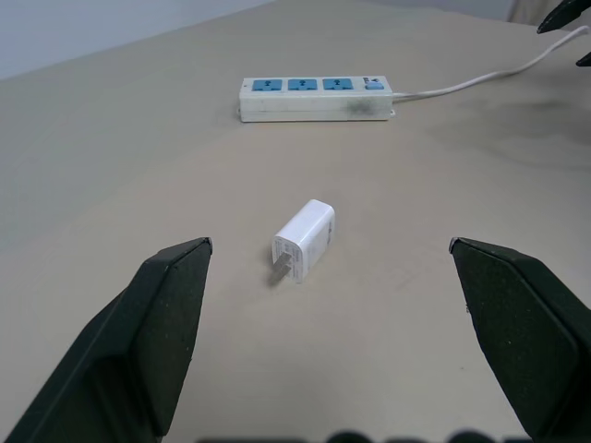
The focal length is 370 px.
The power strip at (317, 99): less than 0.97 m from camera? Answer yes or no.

yes

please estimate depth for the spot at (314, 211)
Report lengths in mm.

That's 241 mm.

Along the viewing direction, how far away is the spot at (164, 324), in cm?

The spot at (164, 324) sits about 6.9 cm away.

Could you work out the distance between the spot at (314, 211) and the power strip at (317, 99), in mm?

It comes to 201 mm.

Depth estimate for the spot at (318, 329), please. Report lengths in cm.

Its depth is about 22.3 cm.

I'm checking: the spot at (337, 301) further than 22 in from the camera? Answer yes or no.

no

